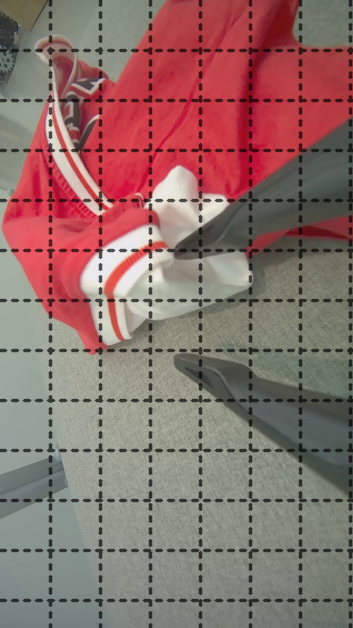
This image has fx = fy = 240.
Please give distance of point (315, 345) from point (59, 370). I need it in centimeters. around 21.3 cm
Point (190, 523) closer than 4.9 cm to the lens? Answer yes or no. no
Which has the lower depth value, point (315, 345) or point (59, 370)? point (315, 345)
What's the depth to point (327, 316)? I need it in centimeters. around 9.3 cm
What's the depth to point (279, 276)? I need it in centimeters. around 11.1 cm
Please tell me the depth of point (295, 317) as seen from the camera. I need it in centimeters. around 10.2 cm
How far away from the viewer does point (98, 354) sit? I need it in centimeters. around 18.8 cm
